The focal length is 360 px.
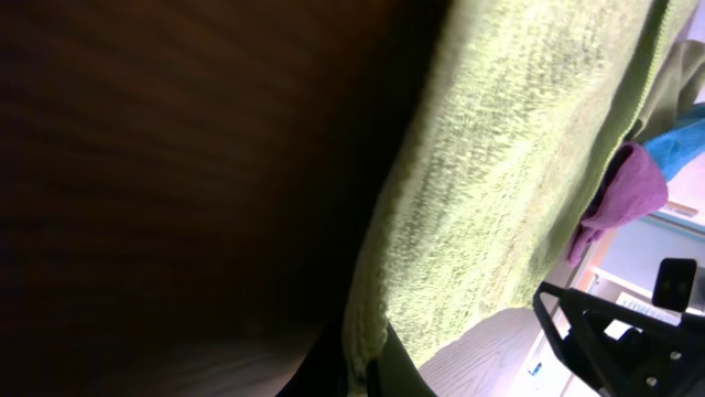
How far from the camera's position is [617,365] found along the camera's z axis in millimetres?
225

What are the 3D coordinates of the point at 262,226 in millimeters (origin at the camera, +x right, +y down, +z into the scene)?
(-17, 5, 64)

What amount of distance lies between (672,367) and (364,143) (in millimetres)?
256

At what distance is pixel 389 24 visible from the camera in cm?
6.5

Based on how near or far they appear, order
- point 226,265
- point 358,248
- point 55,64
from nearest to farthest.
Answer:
point 55,64 → point 226,265 → point 358,248

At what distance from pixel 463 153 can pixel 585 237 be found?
1.659ft

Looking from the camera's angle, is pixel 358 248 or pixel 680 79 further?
pixel 680 79

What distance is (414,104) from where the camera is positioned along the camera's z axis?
82 mm

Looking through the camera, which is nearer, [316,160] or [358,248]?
[316,160]

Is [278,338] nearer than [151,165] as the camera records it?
No

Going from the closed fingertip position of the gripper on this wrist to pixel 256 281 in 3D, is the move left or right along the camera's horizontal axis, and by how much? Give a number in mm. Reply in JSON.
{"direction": "left", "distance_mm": 18}

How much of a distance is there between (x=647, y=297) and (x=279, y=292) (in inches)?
110.17

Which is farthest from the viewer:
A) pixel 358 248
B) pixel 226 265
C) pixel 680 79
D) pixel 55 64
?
pixel 680 79

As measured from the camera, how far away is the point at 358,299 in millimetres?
77

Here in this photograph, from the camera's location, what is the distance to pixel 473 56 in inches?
3.34

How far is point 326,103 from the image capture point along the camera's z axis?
0.062 metres

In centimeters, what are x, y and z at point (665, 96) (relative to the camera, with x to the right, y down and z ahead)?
(37.2, -12.3, 42.4)

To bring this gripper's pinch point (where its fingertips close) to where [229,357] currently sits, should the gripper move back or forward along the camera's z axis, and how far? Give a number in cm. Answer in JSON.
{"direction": "back", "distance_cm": 2.2}

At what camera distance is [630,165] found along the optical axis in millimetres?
403

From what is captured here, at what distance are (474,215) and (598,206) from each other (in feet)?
1.309

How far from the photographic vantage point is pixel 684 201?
4.760 ft

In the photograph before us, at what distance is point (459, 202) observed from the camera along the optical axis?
0.108 metres

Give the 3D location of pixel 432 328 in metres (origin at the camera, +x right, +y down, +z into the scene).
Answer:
(0.030, 0.050, 0.139)

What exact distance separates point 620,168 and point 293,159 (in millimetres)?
467

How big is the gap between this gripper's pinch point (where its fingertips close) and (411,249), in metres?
0.026

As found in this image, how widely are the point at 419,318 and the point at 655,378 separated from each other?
0.192 metres

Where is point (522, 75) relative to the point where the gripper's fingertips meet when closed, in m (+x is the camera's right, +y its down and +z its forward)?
(0.050, -0.070, 0.010)
